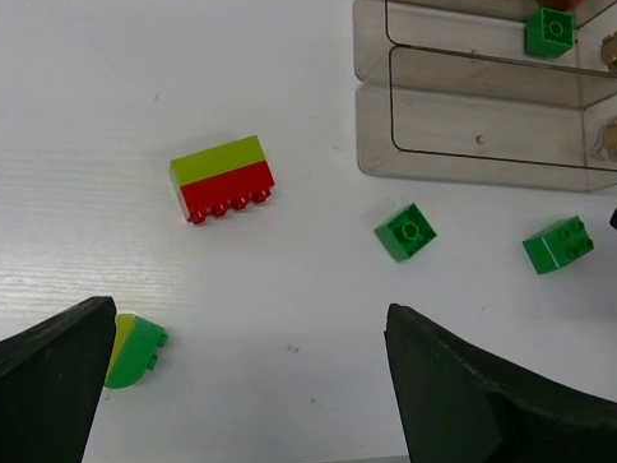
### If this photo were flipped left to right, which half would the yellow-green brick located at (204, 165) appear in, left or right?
right

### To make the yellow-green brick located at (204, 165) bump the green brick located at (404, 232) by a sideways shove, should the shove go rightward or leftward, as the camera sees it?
rightward

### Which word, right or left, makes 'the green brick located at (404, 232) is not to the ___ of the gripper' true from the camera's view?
left

